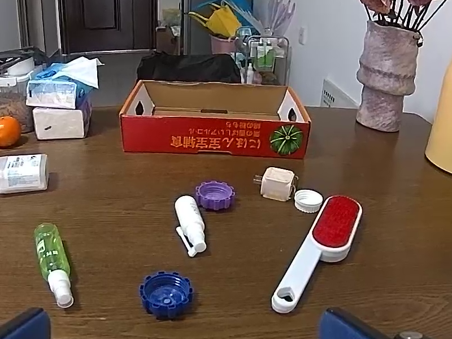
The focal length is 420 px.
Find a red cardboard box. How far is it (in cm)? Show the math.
Pixel: (161, 117)
Edge pixels: (119, 115), (310, 123)
Apparent size = sqrt((310 - 119)^2 + (123 - 115)^2) = 191 px
Physical size ≈ 33.1 cm
Distance = focal length * physical size / apparent size = 420 * 33.1 / 191 = 72.8 cm
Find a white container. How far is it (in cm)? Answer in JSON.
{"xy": [17, 174], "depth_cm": 61.0}
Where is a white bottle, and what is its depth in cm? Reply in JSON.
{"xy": [187, 209], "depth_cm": 54.9}
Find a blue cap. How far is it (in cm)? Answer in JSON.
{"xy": [165, 294], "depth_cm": 44.6}
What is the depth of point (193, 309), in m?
0.438
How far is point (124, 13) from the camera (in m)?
4.648
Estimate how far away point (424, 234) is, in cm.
55.2
